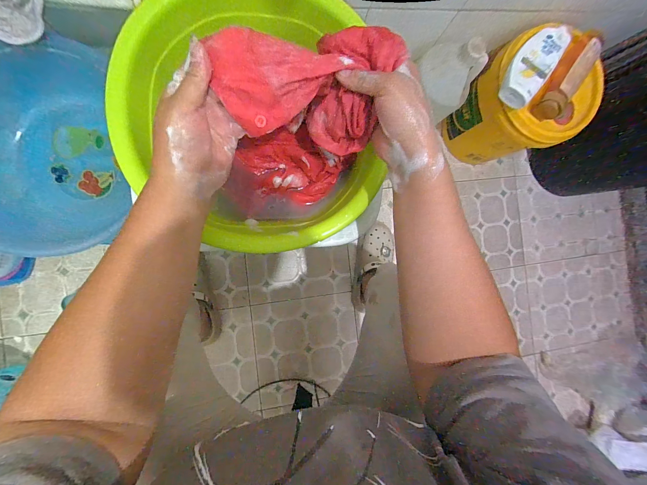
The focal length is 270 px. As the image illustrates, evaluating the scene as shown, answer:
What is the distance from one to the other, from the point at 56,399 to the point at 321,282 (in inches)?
25.08

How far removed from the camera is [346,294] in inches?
32.27

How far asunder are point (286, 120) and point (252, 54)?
0.059m

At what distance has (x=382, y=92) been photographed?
0.245 metres

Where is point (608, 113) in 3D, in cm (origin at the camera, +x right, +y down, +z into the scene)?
(82.2, -37.3, 79.2)

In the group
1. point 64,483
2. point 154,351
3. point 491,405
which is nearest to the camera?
point 64,483

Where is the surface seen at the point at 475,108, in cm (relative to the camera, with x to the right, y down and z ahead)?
(38.4, -33.9, 69.5)

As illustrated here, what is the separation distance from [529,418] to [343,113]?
0.303m

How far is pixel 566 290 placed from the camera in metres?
0.924

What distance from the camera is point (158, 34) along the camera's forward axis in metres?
0.320

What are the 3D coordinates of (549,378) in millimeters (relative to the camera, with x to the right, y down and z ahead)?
(740, 444, 898)

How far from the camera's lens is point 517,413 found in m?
0.204

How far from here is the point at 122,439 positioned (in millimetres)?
221

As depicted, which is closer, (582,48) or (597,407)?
(582,48)

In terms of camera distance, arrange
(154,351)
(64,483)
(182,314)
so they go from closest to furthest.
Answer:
1. (64,483)
2. (154,351)
3. (182,314)

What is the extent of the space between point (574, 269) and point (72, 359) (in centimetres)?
126.1

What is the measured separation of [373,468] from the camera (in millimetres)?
222

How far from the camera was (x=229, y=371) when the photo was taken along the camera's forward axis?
2.507ft

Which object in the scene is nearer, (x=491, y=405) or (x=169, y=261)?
(x=491, y=405)

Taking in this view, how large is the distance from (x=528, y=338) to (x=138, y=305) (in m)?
1.130

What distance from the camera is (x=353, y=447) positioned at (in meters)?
0.243

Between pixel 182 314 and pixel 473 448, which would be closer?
pixel 473 448

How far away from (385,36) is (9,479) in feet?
1.402
